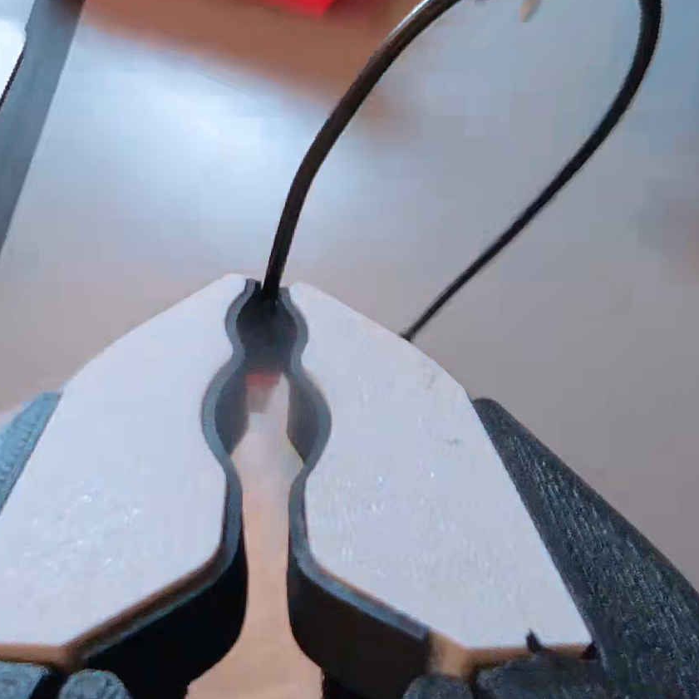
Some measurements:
Range to pixel (571, 676)? Roughly is fine. Reply in plain English.
About 66 mm from the camera.
Guess how far pixel (605, 398) is from the lens. Roughly is fine. Reply in plain English.
I'd say 322 mm.
Estimate the camera's range to pixel (151, 653). Roughly is fine. Reply in plain English.
67 mm from the camera.
Could you tell me how far apart pixel (605, 398) and pixel (151, 653) really are? Roughly is fine. Reply in plain English.
That's roughly 288 mm.
How far is pixel (277, 284) from where the picture was taken? Roughly is fine. Reply in plain English.
Pixel (277, 284) sits about 134 mm away.
Next, the distance between pixel (647, 158) and pixel (403, 149). Roughly is fine. Reply in plain English.
Straight line: 124 mm.
Is the separation between pixel (403, 149) and the camera under 800 mm? Write 1 for yes and 0 for no.
1
